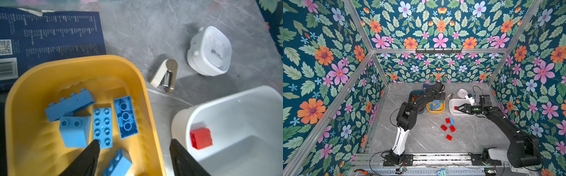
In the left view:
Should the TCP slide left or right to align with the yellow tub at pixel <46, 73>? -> left
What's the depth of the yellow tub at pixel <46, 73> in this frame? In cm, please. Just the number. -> 13.0
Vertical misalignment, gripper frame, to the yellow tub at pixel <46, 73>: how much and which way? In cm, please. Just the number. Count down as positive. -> -4.6
